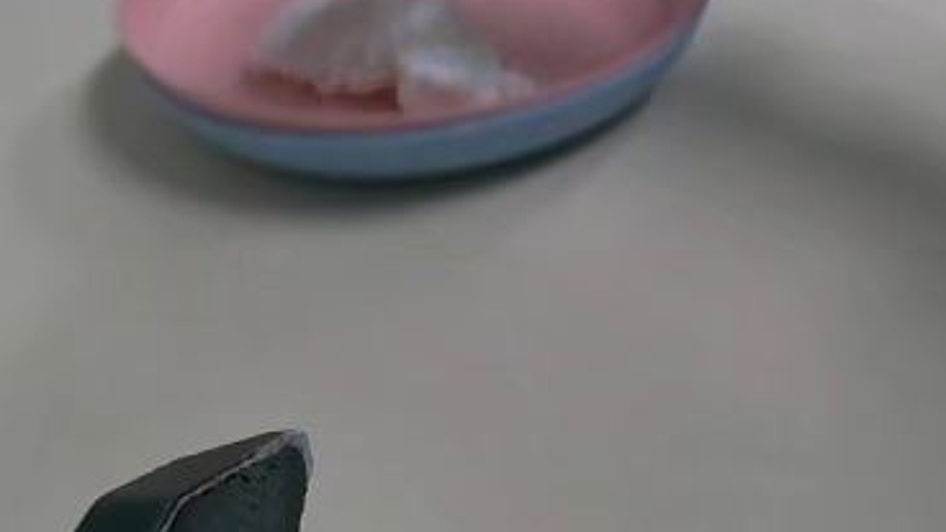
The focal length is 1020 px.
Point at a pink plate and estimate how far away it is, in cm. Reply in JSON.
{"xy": [517, 3], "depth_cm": 36.8}
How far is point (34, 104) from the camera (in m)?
0.35
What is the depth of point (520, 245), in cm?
27.5
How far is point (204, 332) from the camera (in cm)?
25.5
